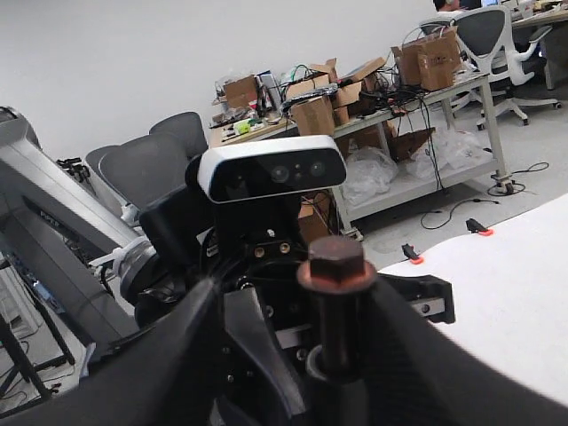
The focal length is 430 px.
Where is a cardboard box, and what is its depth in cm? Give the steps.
Position in the image: (303, 84)
Endpoints: (286, 93), (328, 77)
Apparent size = √((328 - 286)² + (93 - 77)²) = 45 px
True size ≈ 26.1 cm
Depth = focal length · true size / apparent size = 430 · 26.1 / 45 = 249.4 cm
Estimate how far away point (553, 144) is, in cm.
279.1
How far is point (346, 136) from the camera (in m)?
2.55
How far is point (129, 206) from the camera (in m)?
2.33
